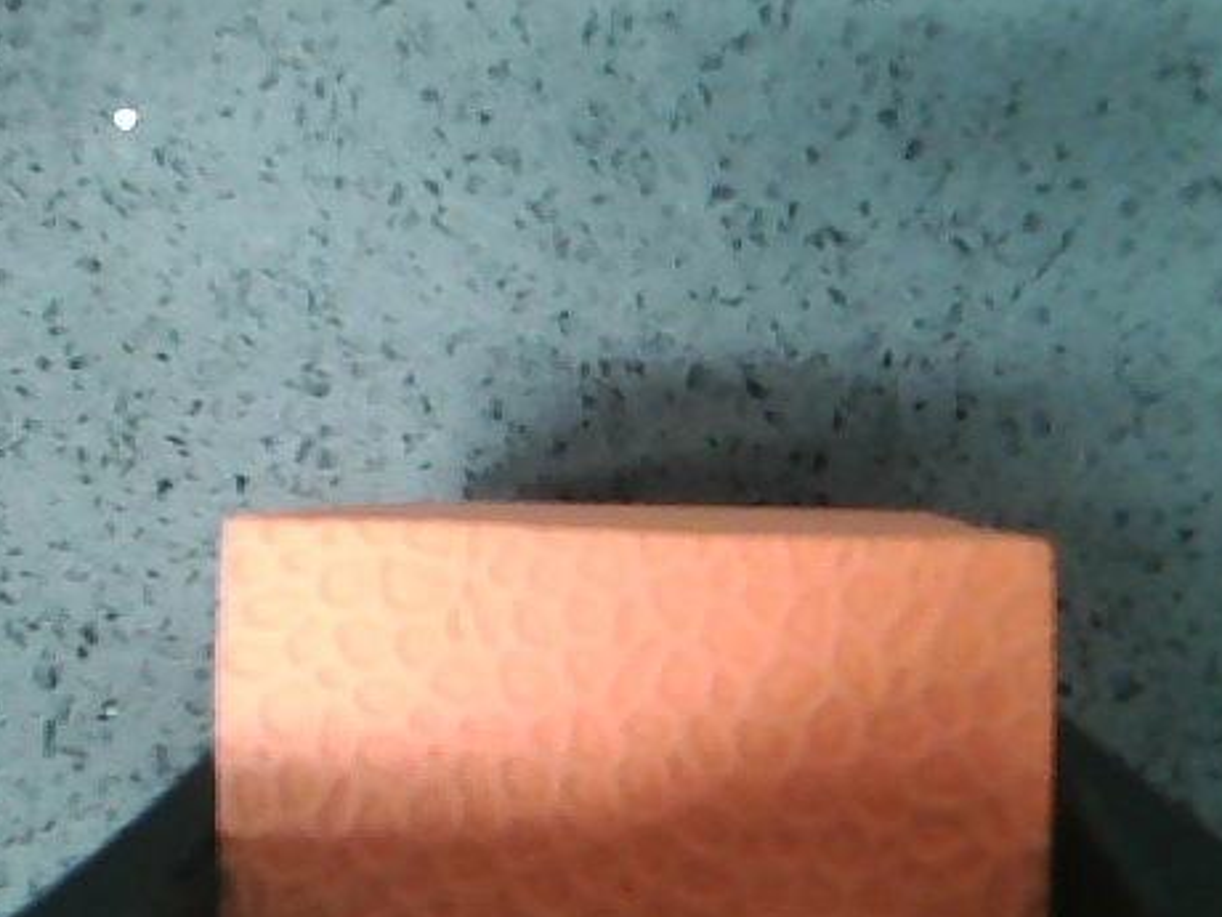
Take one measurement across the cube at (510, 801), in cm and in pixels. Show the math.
Actual span ≈ 5.8 cm
Edges: (216, 801), (1053, 801)
Span in pixels = 1053 - 216 = 837 px
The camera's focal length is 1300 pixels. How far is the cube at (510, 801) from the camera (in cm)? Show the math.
Depth = focal length * actual span / span in pixels = 1300 * 5.8 / 837 = 9.0 cm
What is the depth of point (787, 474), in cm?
15.9
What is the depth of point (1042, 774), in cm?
9.1
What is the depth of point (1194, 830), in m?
0.09
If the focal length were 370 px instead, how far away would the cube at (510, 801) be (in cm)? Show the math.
Depth = focal length * actual span / span in pixels = 370 * 5.8 / 837 = 2.6 cm
